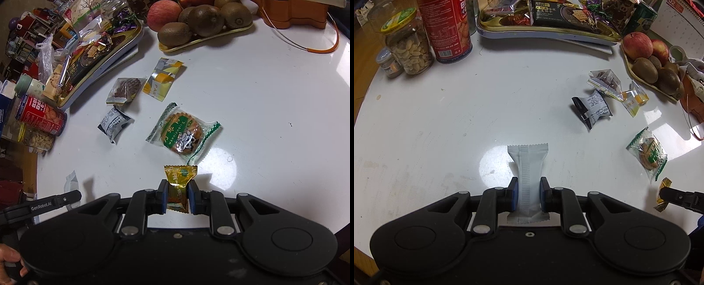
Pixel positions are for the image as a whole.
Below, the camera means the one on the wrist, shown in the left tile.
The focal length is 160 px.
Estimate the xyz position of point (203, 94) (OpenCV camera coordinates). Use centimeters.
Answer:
(3.5, -7.1, 22.8)

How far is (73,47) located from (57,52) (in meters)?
0.109

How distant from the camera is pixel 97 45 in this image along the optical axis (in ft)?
0.925

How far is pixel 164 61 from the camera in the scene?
0.856 ft

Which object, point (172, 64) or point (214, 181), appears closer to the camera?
point (214, 181)

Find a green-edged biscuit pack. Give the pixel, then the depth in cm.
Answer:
[184,131], 19.8 cm

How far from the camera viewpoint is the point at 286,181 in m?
0.153

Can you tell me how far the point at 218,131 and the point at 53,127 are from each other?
0.430 metres

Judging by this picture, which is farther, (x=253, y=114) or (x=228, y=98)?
(x=228, y=98)

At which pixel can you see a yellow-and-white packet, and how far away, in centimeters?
[162, 76], 24.8 centimeters

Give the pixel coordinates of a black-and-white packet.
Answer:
(114, 123)

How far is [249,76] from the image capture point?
0.673 feet

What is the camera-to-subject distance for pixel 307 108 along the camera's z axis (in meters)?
0.160

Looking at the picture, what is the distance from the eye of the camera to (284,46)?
19.1 centimetres

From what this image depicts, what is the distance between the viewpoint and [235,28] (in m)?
0.220

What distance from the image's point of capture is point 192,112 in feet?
0.743

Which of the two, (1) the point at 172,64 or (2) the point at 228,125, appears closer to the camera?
(2) the point at 228,125

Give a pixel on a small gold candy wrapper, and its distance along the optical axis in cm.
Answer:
(179, 186), 14.2 cm

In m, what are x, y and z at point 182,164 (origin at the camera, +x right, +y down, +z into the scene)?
(0.005, 0.027, 0.212)

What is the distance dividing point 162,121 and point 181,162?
6.0 centimetres

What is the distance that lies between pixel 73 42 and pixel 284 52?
85.0 centimetres
